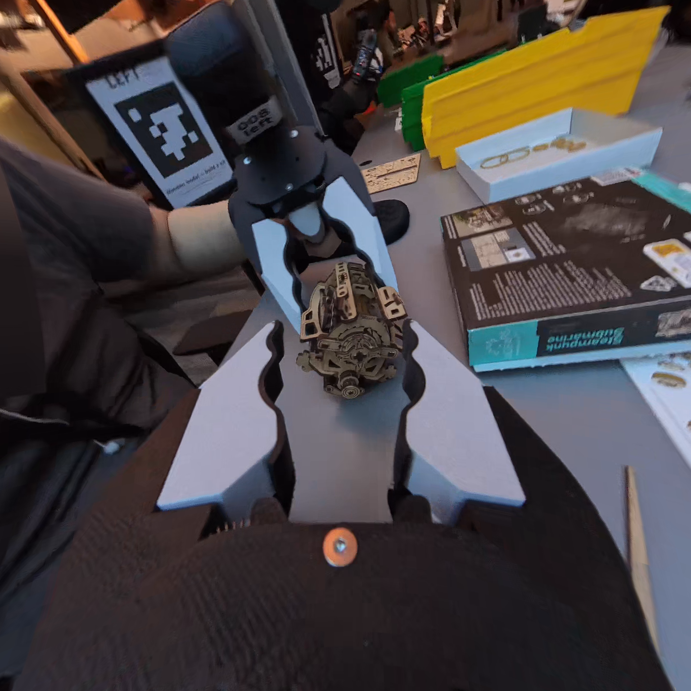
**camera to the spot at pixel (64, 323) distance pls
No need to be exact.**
11 in

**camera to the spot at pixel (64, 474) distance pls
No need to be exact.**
10 in

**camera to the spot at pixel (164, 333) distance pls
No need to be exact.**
78 in

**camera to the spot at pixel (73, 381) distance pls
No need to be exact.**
11 in

